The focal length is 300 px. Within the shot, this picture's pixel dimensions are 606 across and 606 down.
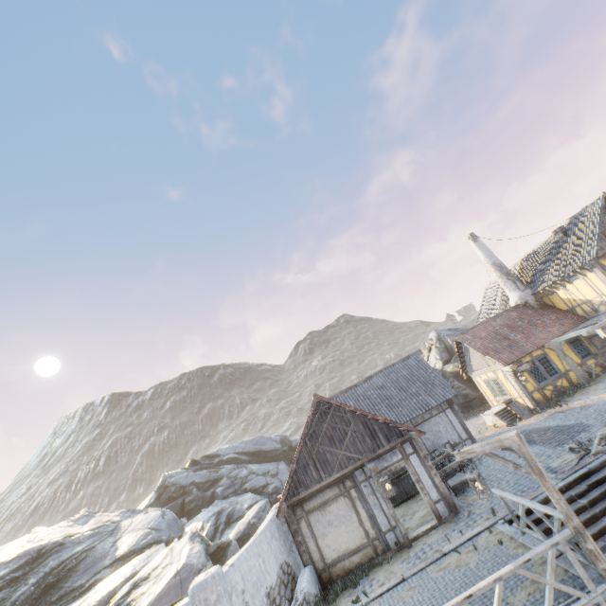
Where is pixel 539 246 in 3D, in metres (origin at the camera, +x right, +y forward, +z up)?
(17.87, 22.92, 4.26)

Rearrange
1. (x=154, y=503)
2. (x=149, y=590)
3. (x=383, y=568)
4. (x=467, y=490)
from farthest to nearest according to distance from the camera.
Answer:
(x=154, y=503) > (x=467, y=490) > (x=149, y=590) > (x=383, y=568)

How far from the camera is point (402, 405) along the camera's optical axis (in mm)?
17281

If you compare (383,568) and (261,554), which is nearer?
(261,554)

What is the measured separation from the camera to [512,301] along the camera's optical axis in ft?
72.8

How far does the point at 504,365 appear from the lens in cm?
1800

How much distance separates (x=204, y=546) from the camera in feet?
41.3

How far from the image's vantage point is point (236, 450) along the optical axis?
3038 centimetres

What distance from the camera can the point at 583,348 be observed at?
733 inches

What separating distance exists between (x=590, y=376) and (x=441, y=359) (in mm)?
10717

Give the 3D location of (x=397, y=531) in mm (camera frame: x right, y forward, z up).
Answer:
(3428, 11023, -8319)

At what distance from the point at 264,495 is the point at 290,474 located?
1574cm

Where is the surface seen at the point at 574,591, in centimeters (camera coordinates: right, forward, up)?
(502, 561, -533)

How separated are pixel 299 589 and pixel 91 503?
9217 centimetres

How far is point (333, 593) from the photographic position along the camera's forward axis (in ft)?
32.6

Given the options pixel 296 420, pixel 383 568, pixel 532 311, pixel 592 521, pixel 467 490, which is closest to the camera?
pixel 592 521

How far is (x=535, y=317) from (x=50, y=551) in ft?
107

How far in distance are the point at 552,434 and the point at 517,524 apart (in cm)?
733

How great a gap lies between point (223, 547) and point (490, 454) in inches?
476

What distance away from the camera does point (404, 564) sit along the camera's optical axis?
32.2 ft

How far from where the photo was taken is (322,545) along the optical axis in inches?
432

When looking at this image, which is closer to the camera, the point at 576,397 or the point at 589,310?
the point at 576,397

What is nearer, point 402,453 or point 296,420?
point 402,453
